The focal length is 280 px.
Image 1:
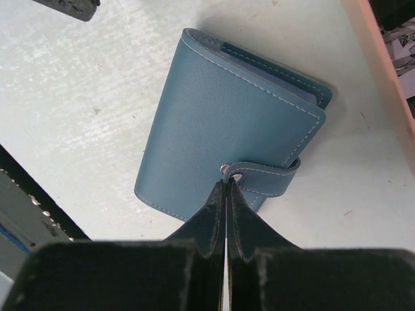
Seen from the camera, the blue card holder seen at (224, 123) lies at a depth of 13 cm.
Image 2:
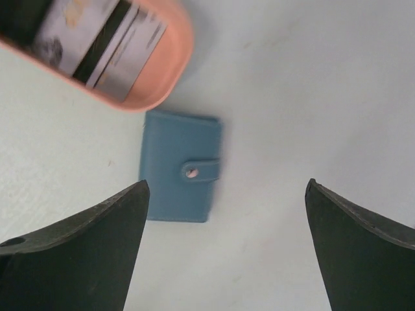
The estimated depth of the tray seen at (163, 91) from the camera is 26 cm.
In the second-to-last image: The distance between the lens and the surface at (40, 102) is 18 cm.
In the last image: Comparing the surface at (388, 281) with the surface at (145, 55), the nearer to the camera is the surface at (388, 281).
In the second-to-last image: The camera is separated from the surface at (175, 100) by 13 cm.
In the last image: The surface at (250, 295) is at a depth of 34 cm.
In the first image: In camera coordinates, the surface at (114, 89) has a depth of 16 cm.
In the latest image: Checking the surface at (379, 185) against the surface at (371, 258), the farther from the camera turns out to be the surface at (379, 185).
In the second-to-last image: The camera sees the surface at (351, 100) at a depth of 13 cm.
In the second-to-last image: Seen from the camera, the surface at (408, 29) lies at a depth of 10 cm.
